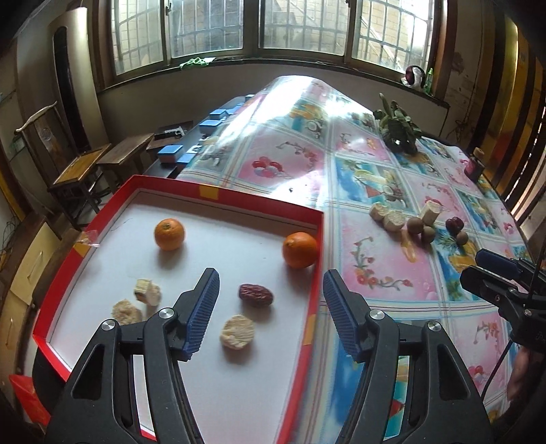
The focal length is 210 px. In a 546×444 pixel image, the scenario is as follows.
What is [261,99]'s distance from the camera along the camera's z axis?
0.410m

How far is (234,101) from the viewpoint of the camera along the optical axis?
0.590 m

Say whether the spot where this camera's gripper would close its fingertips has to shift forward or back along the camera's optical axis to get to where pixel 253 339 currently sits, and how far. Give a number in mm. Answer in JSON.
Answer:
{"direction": "forward", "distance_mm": 24}

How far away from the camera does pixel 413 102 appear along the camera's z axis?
3.172ft

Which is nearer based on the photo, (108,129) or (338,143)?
(338,143)

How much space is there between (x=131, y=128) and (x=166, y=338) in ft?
6.140

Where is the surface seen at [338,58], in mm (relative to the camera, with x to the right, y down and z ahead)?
(439, -1059, 991)

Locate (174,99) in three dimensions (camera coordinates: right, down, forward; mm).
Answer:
(-672, -868, 1183)

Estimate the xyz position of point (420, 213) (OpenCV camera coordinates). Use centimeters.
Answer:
(23.4, -1.5, 26.6)

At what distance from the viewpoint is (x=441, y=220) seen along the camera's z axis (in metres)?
0.263

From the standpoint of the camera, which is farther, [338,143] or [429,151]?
[429,151]

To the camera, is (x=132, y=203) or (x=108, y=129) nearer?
(x=132, y=203)

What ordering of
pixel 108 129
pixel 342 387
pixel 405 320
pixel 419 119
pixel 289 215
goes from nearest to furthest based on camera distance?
pixel 342 387
pixel 405 320
pixel 289 215
pixel 419 119
pixel 108 129

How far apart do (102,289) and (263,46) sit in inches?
60.37

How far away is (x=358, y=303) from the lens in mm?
83

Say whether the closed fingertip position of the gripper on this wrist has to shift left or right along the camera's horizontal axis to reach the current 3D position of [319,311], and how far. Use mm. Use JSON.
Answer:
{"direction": "right", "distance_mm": 46}

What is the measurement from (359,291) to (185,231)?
0.189 meters

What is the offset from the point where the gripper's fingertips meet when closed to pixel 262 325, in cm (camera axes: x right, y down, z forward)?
(-0.6, 5.2, 3.3)

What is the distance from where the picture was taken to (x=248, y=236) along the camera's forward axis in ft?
0.745

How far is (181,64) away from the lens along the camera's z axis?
3.500 feet

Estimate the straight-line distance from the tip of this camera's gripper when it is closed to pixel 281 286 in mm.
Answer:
66

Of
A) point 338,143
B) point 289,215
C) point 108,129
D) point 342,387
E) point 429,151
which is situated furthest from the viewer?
point 108,129

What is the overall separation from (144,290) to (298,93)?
498mm

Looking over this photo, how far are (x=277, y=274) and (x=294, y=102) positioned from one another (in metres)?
0.380

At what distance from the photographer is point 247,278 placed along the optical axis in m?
0.193

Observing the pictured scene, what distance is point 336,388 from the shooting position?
128 mm

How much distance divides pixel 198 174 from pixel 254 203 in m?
0.110
